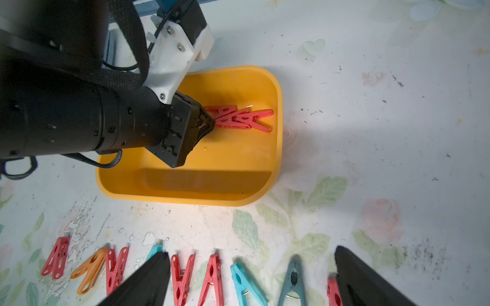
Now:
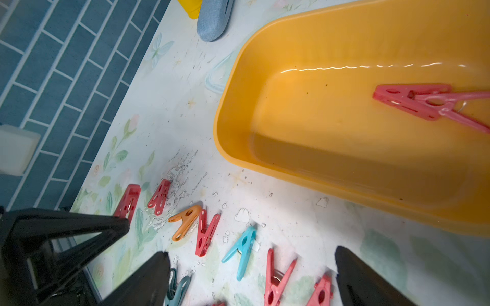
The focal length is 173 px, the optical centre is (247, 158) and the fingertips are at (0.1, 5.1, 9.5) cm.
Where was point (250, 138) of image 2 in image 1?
[142, 174]
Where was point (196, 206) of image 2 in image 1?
[102, 249]
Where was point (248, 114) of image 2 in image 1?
[137, 155]
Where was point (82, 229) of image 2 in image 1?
out of view
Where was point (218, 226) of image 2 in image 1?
[128, 258]
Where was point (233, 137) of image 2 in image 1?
[123, 178]
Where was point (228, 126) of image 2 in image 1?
[114, 170]
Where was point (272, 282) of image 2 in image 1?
[178, 280]
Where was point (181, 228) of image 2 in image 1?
[87, 277]
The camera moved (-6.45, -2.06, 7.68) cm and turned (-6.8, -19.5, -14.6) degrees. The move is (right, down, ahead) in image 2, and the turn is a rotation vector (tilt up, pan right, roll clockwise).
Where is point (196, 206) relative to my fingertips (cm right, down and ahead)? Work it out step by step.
In image 1: (102, 249)
Lens distortion: small
With the camera's turn undone = (102, 249) rotated by (6.8, 19.5, 14.6) degrees = (174, 186)
Shift in x = 174 - 196 = -22 px
Pixels from centre = 174 - 247 = -73 px
Depth = (focal length · move right - pixels from centre · move ahead) / shift = (173 · (-6.45) - (-73) · 7.68) / (-22) = (-1115.85 - (-560.64)) / (-22) = -555.21 / (-22) = 25.2 cm
Right of the camera ≈ -7.4 cm
Down from the camera ≈ 6.4 cm
Offset = (right, down, depth) - fingertips = (-7.4, 6.4, 25.2) - (0.1, 5.1, 9.5) = (-7.5, 1.3, 15.7) cm
Is that point where the fingertips would close? no
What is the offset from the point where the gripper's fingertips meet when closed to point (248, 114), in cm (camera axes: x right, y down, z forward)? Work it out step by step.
In image 1: (137, 155)
Lens distortion: small
With the camera's turn undone = (137, 155) rotated by (6.8, 19.5, 14.6) degrees = (212, 119)
Shift in x = 212 - 248 = -36 px
Pixels from centre = 212 - 247 = -35 px
Depth = (focal length · move right - pixels from centre · move ahead) / shift = (173 · (-6.45) - (-35) · 7.68) / (-36) = (-1115.85 - (-268.8)) / (-36) = -847.05 / (-36) = 23.5 cm
Right of the camera ≈ 0.2 cm
Down from the camera ≈ -5.7 cm
Offset = (right, down, depth) - fingertips = (0.2, -5.7, 23.5) - (0.1, 5.1, 9.5) = (0.1, -10.8, 14.0) cm
Is that point where the fingertips would close? no
